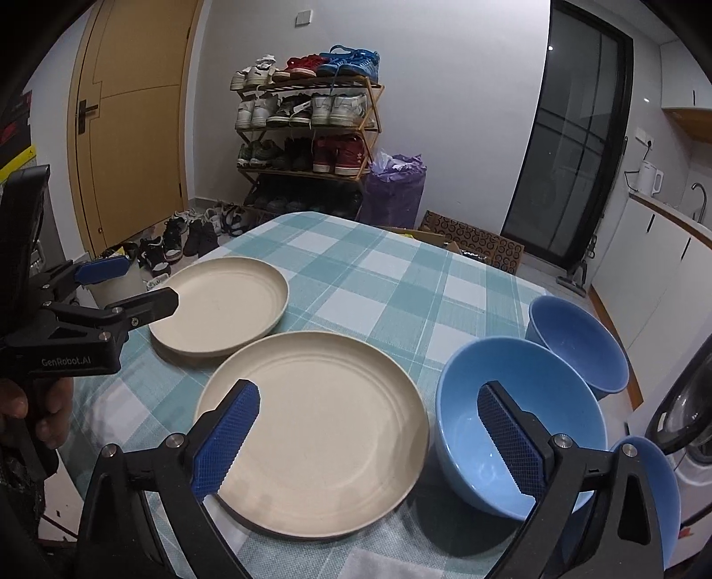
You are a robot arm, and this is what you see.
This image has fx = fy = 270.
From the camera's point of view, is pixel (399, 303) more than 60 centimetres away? Nope
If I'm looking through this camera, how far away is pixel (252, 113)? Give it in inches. Approx. 36.4 inches
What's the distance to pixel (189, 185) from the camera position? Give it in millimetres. Approx. 1642 millimetres
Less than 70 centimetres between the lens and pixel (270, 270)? Yep
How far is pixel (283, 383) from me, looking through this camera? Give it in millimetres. Approx. 252 millimetres
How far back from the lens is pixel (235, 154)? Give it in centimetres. Approx. 143.1 centimetres
